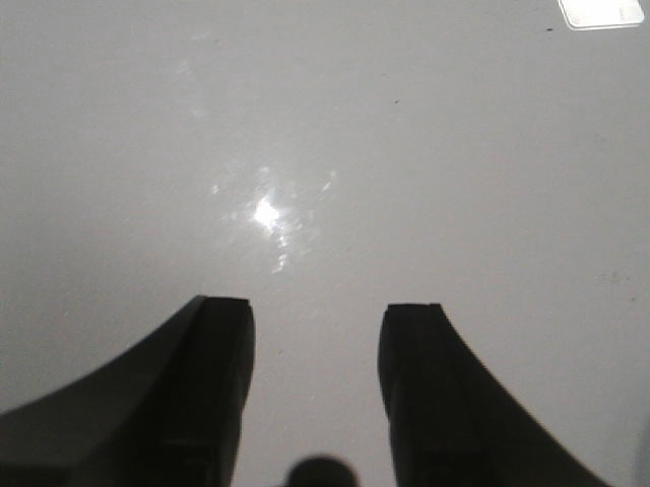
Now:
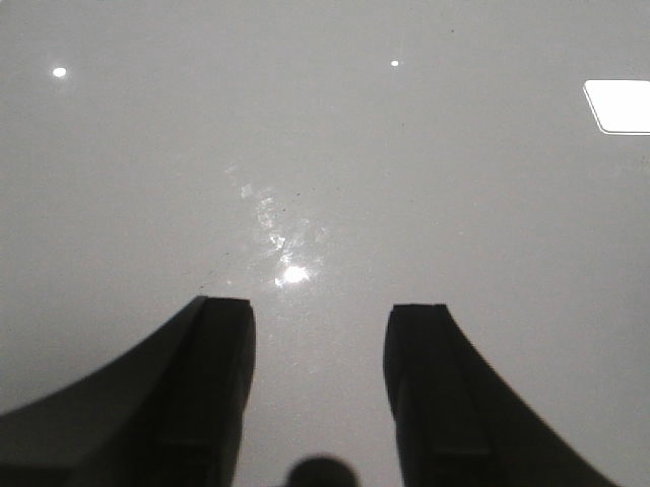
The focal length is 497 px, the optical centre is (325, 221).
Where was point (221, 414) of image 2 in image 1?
on the gripper
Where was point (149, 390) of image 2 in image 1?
on the gripper
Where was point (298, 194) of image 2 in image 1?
hidden
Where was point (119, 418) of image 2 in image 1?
on the gripper
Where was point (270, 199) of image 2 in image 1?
hidden
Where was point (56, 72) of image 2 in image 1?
out of view
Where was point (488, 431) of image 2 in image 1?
on the gripper
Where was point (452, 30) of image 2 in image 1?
[396, 98]
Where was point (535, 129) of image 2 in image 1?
[492, 244]
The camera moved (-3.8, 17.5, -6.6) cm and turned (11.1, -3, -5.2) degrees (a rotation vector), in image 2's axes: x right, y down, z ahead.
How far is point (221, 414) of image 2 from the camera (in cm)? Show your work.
Same point in image 1: it moves with the camera, so can't triangulate
Depth ~ 8.1 cm
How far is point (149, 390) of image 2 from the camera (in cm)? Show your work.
Same point in image 1: it moves with the camera, so can't triangulate
Depth ~ 7.7 cm
